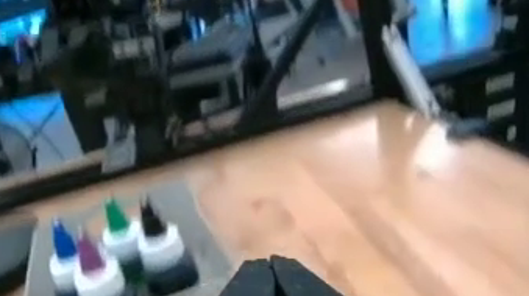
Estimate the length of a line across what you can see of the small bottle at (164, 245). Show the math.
Real size ≈ 2.6 cm
Edges: (141, 252), (181, 241)
Size in the image = √((181 − 141)² + (252 − 241)²) = 41 px
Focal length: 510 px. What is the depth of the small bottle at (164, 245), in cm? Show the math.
Depth = focal length × real size / size in the image = 510 × 2.6 / 41 = 32.3 cm
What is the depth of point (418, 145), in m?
0.584
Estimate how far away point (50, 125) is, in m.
3.382
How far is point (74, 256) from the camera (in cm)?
31.9
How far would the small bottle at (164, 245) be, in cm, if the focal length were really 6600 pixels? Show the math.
Depth = focal length × real size / size in the image = 6600 × 2.6 / 41 = 418.5 cm
